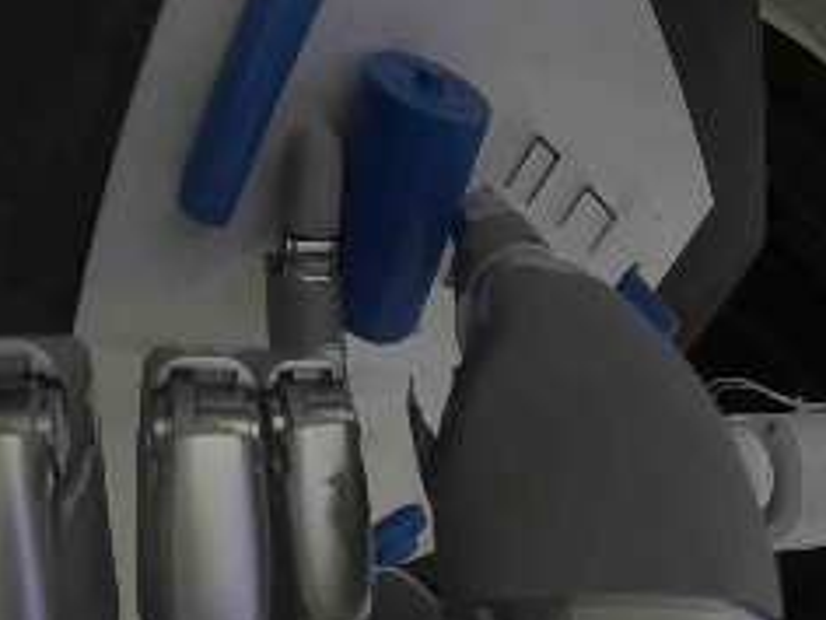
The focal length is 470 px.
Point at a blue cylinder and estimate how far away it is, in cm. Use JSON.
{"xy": [418, 131], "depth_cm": 10.3}
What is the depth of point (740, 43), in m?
0.216
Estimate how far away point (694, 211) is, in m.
0.303
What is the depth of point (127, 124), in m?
0.097
